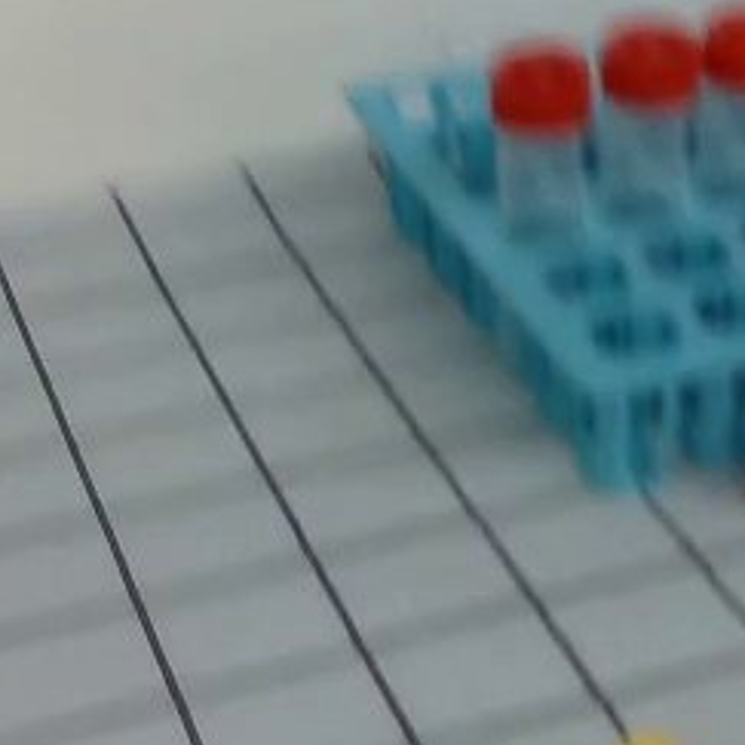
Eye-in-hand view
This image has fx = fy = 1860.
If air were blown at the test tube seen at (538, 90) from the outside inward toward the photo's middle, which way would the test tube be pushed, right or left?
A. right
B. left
B
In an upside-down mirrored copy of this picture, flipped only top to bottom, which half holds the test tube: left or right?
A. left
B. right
B
